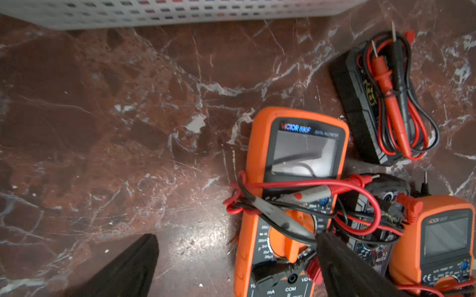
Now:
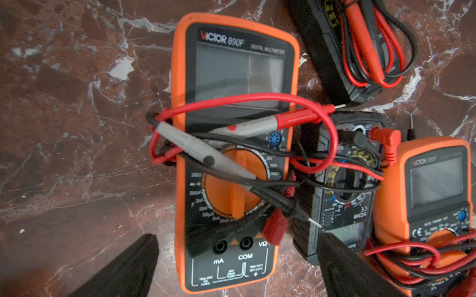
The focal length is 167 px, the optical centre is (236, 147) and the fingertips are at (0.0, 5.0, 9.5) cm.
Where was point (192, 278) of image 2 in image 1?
out of view
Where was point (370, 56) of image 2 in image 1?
[401, 136]
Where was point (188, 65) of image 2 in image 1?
[269, 147]
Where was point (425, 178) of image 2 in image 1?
[437, 234]
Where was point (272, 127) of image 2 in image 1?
[326, 195]
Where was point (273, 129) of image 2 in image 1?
[326, 197]
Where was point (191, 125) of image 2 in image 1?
[266, 191]
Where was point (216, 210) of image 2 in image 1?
[275, 253]
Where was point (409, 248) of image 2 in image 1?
[419, 291]
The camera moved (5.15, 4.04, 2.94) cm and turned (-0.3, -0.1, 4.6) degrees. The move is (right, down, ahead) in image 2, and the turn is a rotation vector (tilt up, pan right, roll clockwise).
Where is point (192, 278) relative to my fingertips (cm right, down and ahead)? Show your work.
Match in image 1: out of view, so can't triangulate
Estimated depth ~ 11.1 cm
Right of the camera ~ -3.0 cm
Down from the camera ~ 8.2 cm
From the fingertips = (right, down, depth) - fingertips = (-3.0, 8.2, 11.1) - (0.0, 5.0, 9.5) = (-3.0, 3.2, 1.6) cm
Is that point where the fingertips would close? no
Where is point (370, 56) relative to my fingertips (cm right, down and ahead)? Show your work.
Match in image 1: (401, 136)
Lens distortion: small
Without the rotation = (401, 136) rotated by (0.3, 0.1, -4.6) degrees = (400, 122)
Disparity in y = 122 - 56 = 66 px
Pixels from centre = 122 - 147 = -25 px
Depth = (focal length * move down - pixels from centre * move ahead) / disparity = (167 * 4.04 - (-25) * 2.94) / 66 = (674.68 - (-73.5)) / 66 = 748.18 / 66 = 11.3 cm
Right of the camera ~ 9.1 cm
Down from the camera ~ -5.8 cm
From the fingertips = (right, down, depth) - fingertips = (9.1, -5.8, 11.3) - (0.0, 5.0, 9.5) = (9.1, -10.8, 1.8) cm
Is that point where the fingertips would close? no
